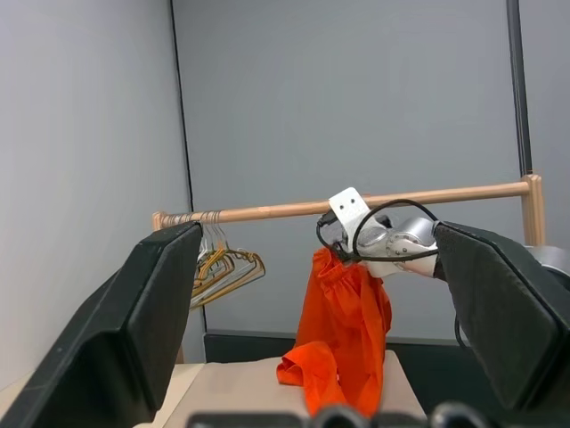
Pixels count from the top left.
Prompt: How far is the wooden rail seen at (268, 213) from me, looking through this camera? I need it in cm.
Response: 73.8 centimeters.

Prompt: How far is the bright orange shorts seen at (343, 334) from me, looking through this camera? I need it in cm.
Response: 62.1 centimeters.

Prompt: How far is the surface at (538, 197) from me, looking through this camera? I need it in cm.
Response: 62.1 centimeters.

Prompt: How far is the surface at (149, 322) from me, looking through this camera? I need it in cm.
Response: 6.9 centimeters.

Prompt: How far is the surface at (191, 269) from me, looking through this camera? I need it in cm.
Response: 9.6 centimeters.

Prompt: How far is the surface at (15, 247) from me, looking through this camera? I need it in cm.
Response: 73.8 centimeters.

